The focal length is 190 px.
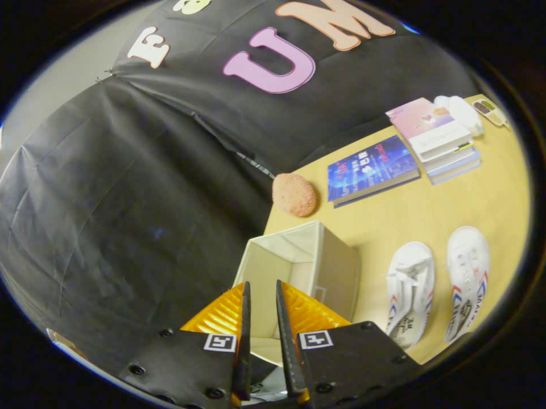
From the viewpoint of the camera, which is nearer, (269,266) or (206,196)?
(269,266)

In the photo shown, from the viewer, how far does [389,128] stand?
495 millimetres

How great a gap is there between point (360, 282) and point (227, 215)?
1.908 feet

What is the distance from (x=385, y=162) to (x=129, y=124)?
3.143 feet

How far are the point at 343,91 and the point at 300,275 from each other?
0.691 m

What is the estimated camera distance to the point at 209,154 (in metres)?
0.766

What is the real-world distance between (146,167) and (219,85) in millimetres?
484

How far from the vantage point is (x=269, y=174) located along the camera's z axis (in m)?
0.952

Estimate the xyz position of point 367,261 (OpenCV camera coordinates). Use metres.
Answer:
(0.194, 0.130, 0.328)

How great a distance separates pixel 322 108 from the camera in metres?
0.605

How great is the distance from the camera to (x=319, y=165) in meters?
0.694

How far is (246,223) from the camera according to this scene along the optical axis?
0.795 meters

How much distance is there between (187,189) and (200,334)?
691 mm

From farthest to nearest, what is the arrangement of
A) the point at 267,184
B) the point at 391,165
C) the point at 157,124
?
the point at 267,184 > the point at 157,124 > the point at 391,165

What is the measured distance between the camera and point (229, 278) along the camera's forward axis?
67.1 cm

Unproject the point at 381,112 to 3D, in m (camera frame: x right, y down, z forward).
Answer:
(0.404, -0.391, 0.523)

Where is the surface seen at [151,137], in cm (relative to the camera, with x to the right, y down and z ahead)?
(-50.6, -33.5, 61.6)

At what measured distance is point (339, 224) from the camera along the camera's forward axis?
0.448m

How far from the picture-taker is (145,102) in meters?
0.609

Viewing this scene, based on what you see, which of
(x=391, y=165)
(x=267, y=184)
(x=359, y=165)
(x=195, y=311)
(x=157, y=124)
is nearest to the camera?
(x=391, y=165)

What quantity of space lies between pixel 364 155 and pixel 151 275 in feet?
2.645

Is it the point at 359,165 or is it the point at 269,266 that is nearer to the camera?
the point at 269,266
